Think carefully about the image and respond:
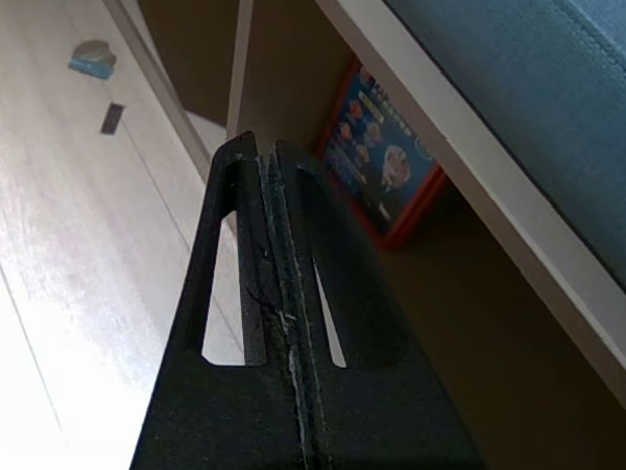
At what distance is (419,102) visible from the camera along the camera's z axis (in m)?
0.364

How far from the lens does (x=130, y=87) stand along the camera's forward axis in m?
0.852

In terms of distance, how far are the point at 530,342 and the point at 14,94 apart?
26.26 inches

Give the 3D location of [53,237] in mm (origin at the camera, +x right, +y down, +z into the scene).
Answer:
(-298, 4, 749)

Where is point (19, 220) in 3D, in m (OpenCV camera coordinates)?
(-0.341, -0.015, 0.749)

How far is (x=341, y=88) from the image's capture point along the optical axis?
65.4 cm

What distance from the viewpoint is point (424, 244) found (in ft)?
2.399

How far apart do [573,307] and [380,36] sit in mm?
171

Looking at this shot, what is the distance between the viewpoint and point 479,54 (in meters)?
0.341

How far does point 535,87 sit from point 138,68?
65.5 cm

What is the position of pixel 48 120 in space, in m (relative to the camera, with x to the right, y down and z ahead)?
(-0.333, -0.144, 0.811)

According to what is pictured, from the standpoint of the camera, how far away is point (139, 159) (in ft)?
2.661

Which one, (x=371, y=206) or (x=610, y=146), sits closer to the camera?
(x=610, y=146)

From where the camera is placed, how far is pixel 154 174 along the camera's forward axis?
2.646 feet

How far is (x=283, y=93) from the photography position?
62.4 centimetres

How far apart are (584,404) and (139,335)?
444 millimetres

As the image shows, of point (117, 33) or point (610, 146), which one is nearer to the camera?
point (610, 146)

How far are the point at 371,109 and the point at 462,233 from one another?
191 millimetres

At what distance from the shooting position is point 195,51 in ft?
2.619

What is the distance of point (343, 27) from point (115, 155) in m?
0.491

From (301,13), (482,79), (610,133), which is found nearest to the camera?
(610,133)

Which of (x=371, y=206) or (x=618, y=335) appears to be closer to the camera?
(x=618, y=335)

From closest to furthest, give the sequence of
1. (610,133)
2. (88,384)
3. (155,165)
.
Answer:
(610,133) < (88,384) < (155,165)
